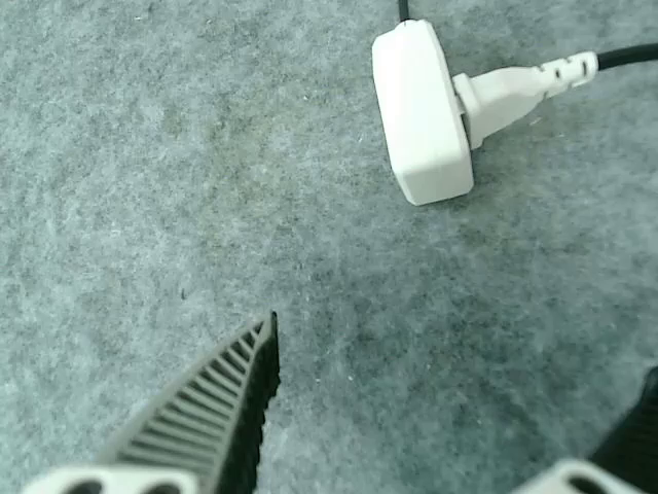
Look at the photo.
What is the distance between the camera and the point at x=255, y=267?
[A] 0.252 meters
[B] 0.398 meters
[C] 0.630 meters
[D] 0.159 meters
[D]
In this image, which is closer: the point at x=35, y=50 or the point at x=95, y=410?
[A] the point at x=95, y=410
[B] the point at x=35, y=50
[A]
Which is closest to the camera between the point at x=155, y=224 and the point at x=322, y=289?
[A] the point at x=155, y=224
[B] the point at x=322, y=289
[B]
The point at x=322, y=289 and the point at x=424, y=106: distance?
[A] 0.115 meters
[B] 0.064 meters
[B]
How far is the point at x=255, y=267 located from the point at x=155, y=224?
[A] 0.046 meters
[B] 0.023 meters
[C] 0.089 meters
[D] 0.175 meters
[A]
